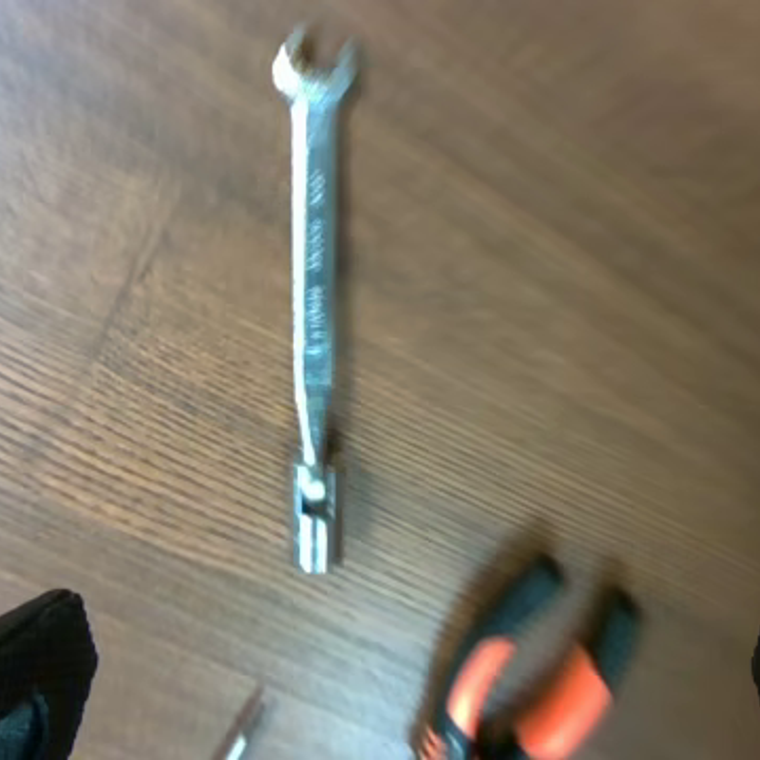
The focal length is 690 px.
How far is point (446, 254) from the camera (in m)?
0.201
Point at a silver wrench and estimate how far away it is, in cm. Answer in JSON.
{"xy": [313, 87], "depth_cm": 18.5}
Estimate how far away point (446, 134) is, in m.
0.193
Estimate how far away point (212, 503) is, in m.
0.210
